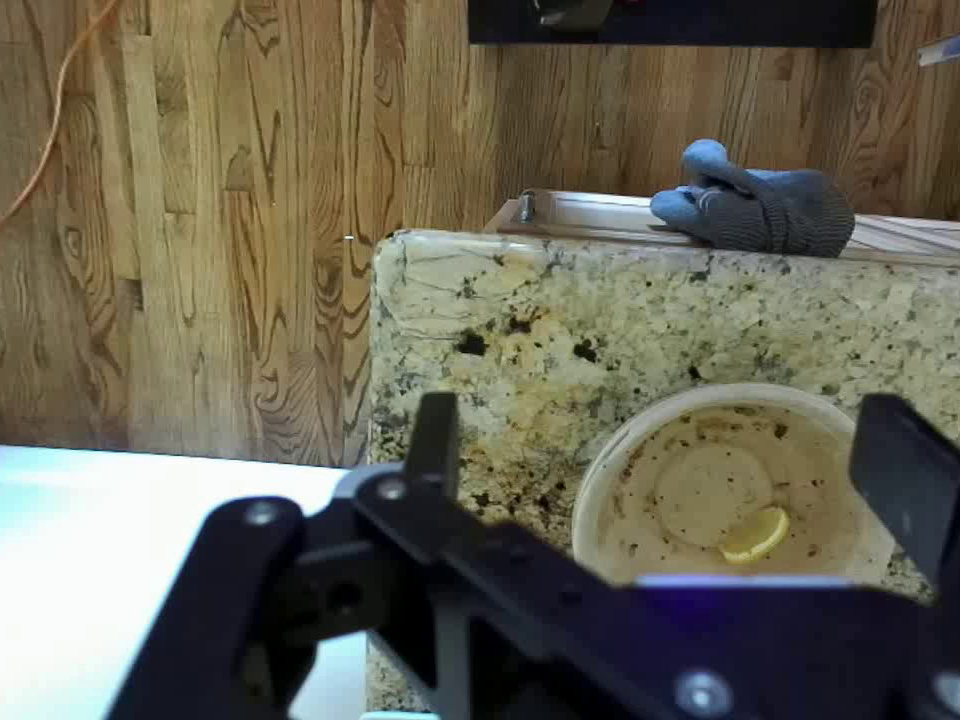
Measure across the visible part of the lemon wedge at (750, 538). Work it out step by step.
Actual span ~ 5.3 cm
Edges: (725, 557), (786, 514)
Apparent span = sqrt((786 - 725)**2 + (557 - 514)**2) = 75 px
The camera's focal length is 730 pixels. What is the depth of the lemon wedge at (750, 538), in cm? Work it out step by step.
Distance from the camera = focal length * actual span / apparent span = 730 * 5.3 / 75 = 51.6 cm
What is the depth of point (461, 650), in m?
0.099
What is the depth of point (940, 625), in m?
0.077
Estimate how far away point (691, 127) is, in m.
1.364
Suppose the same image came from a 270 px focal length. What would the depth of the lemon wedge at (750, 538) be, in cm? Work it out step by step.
Distance from the camera = focal length * actual span / apparent span = 270 * 5.3 / 75 = 19.1 cm
